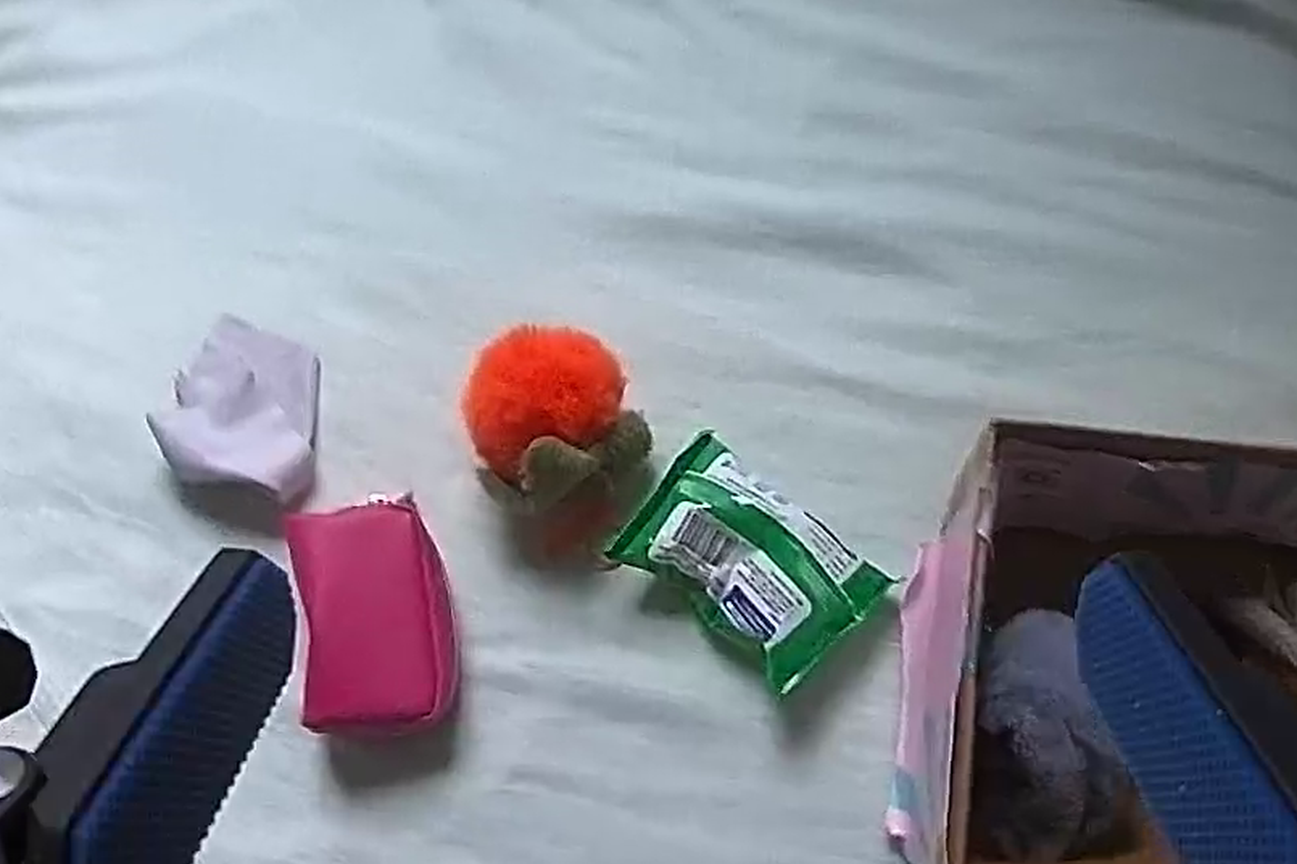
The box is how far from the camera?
0.385 m
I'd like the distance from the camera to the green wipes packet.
0.395 m
